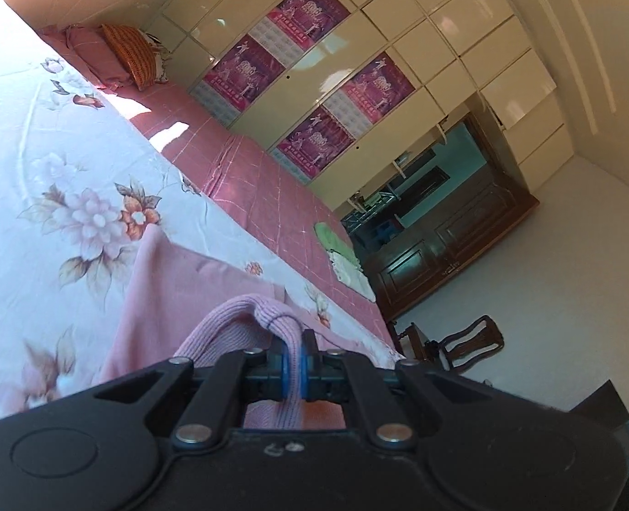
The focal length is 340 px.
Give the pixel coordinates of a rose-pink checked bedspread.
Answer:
(253, 182)

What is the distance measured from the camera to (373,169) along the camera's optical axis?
266.6 cm

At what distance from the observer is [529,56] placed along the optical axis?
2113 millimetres

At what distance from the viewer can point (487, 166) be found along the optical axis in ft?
11.160

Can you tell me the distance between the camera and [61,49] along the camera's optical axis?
81.7 centimetres

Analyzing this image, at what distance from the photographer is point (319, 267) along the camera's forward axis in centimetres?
139.4

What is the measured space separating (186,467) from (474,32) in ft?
9.568

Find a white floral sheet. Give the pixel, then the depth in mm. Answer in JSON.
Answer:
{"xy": [52, 182], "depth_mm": 232}

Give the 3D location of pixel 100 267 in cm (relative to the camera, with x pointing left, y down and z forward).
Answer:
(17.0, 1.0, 23.5)

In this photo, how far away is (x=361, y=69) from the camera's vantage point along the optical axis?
2.170 meters

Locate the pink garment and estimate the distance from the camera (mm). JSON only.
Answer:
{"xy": [193, 283], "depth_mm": 319}

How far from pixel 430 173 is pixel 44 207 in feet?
22.919

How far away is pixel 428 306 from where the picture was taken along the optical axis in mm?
3173

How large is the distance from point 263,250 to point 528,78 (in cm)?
301.3

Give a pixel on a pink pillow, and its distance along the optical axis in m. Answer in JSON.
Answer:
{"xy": [94, 55], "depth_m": 0.970}

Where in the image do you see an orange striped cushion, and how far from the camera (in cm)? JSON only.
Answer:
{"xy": [129, 55], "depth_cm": 113.5}

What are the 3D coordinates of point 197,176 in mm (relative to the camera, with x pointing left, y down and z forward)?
(418, -285, 1155)

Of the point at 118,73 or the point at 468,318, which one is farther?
the point at 468,318

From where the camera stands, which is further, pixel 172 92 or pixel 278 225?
pixel 172 92

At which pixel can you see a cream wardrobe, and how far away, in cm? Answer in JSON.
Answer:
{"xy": [441, 13], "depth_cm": 191.9}

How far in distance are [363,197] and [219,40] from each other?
74.63 inches

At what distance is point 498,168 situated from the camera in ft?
10.684

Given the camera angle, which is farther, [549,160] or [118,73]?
[549,160]
